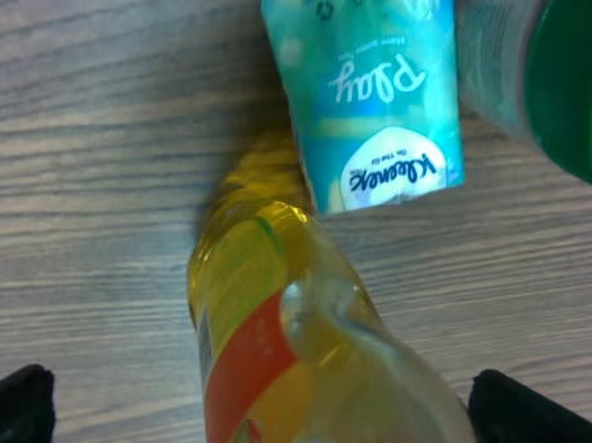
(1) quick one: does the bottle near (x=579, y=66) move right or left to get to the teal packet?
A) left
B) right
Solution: A) left
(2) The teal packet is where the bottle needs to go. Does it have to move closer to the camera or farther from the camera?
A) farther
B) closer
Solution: A) farther
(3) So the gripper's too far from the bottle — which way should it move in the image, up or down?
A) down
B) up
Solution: B) up
